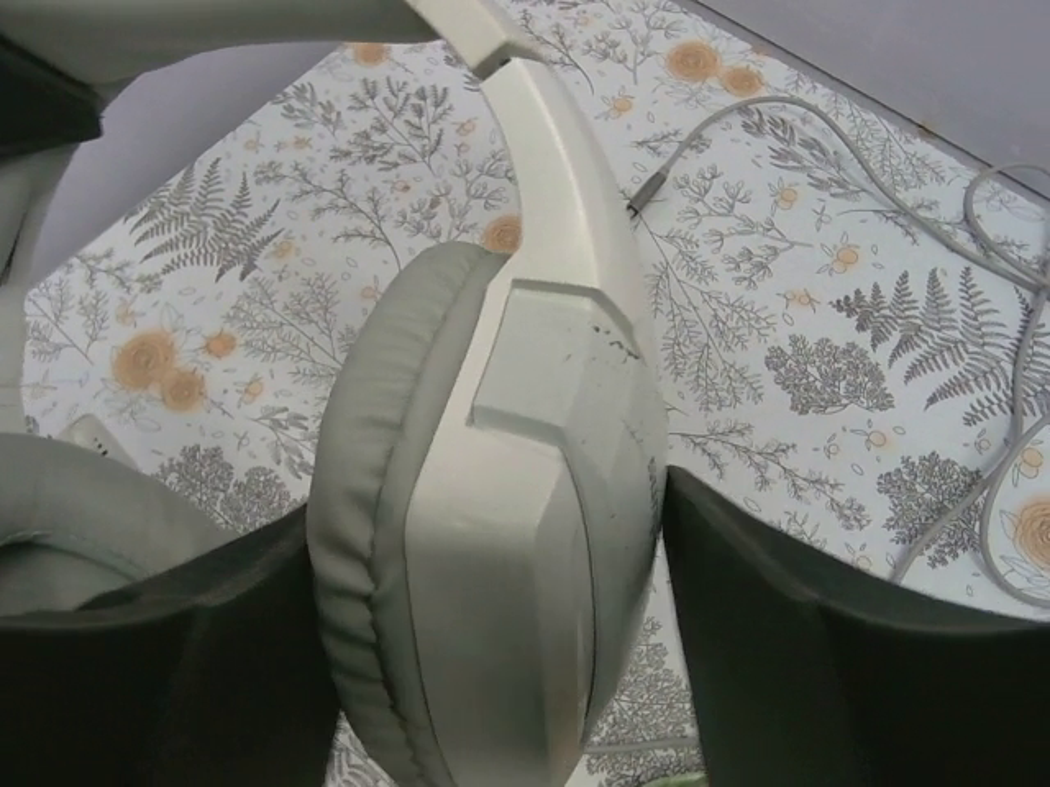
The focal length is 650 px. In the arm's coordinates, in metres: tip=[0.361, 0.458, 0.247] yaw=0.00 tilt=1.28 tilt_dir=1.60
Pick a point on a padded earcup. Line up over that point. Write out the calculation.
Padded earcup: at (396, 384)
Going straight down, the gripper lands at: (519, 483)
Gap right in the picture: about -0.011 m
Gap up in the picture: about -0.001 m
Picture right, in the arm's axes = (cos(yaw), sin(yaw)) = (cos(0.00), sin(0.00)) = (1.000, 0.000)
Picture up, in the arm's axes = (-sin(yaw), cos(yaw)) = (0.000, 1.000)
Move = gap right * picture right + gap up * picture up = -0.011 * (1.000, 0.000) + (-0.001) * (0.000, 1.000) = (-0.011, -0.001) m
New position = tip + move = (0.361, 0.458) + (-0.011, -0.001) = (0.350, 0.457) m
Length of the move = sqrt((-0.011)^2 + (-0.001)^2) = 0.011 m
Lined up before moving (within 0.02 m)? 0.011 < 0.02, so yes
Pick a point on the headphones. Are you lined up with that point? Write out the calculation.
Headphones: at (486, 500)
Going straight down, the gripper lands at: (519, 483)
Gap right in the picture: about 0.003 m
Gap up in the picture: about -0.018 m
Picture right, in the arm's axes = (cos(yaw), sin(yaw)) = (cos(0.00), sin(0.00)) = (1.000, 0.000)
Picture up, in the arm's axes = (-sin(yaw), cos(yaw)) = (0.000, 1.000)
Move = gap right * picture right + gap up * picture up = 0.003 * (1.000, 0.000) + (-0.018) * (0.000, 1.000) = (0.003, -0.018) m
New position = tip + move = (0.361, 0.458) + (0.003, -0.018) = (0.364, 0.440) m
Length of the move = sqrt(0.003^2 + (-0.018)^2) = 0.018 m
Lined up (within 0.02 m)? 0.018 < 0.02, so yes
